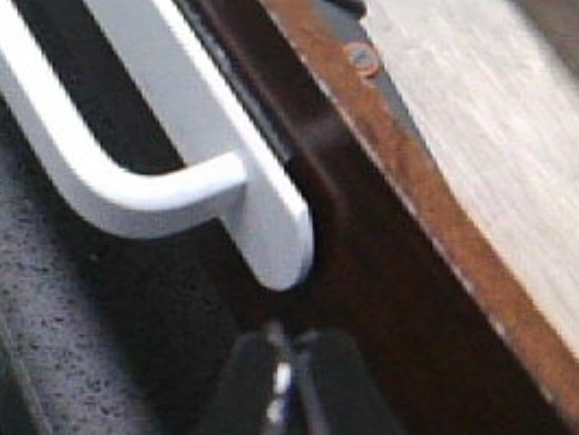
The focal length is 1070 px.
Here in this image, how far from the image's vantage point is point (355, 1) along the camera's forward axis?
28.1 cm

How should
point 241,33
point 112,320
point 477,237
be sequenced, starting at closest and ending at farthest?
point 477,237, point 241,33, point 112,320

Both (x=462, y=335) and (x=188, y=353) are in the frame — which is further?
(x=188, y=353)

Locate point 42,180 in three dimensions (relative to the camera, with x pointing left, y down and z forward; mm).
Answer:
(87, -13, 377)

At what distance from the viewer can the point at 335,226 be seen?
0.645 feet

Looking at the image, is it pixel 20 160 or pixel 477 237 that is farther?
pixel 20 160

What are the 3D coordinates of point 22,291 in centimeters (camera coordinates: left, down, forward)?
(8.7, 2.4, 35.4)

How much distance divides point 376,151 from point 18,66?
0.072 metres

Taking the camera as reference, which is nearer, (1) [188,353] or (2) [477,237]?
(2) [477,237]

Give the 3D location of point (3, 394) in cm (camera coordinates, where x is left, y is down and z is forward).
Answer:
(9.2, 5.7, 35.4)

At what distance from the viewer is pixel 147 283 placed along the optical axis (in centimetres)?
37.1

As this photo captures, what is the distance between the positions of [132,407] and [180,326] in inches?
1.31

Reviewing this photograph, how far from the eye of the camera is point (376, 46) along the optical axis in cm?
28.8

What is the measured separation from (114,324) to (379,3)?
0.463ft

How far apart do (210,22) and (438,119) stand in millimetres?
93

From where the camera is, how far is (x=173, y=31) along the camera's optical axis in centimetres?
20.8

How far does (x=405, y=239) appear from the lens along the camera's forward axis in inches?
7.16

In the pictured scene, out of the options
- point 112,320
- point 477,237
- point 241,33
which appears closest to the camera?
point 477,237

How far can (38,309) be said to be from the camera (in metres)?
0.353

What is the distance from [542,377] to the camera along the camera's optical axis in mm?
168

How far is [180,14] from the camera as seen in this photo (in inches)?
8.34

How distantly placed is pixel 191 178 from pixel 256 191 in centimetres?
1.3
